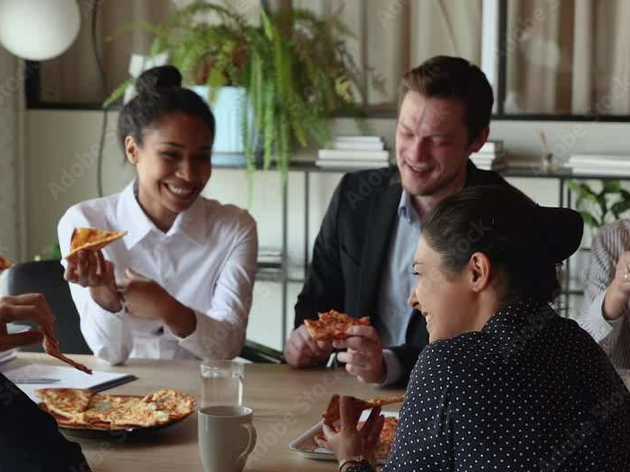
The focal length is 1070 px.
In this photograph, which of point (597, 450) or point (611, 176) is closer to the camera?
point (597, 450)

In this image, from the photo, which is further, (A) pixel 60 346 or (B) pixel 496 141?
(B) pixel 496 141

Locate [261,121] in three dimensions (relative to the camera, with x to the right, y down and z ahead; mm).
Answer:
(-231, -492, 4591)

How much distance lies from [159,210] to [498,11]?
234cm

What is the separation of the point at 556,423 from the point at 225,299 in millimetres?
1613

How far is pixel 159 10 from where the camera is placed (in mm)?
5035

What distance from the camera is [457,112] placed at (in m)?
2.84

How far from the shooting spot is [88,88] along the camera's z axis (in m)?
5.15

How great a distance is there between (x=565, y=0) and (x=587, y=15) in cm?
12

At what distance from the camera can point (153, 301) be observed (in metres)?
2.59

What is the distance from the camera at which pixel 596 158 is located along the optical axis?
4470 mm

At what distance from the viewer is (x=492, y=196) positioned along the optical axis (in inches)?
62.8

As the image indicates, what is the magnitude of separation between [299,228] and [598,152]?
4.56ft

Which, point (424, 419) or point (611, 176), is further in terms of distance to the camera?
point (611, 176)

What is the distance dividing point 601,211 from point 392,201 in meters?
1.86

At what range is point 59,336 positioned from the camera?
3.04 m

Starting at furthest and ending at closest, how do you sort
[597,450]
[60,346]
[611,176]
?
[611,176] > [60,346] > [597,450]

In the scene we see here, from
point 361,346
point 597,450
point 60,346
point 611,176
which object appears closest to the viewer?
point 597,450

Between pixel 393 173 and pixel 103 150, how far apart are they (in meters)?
2.37

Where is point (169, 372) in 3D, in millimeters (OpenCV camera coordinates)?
(-343, 322, 2529)

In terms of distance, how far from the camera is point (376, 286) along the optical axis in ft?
9.64

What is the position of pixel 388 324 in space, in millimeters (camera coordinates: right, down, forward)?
(204, 246, 2961)

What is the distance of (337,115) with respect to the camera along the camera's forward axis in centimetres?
484
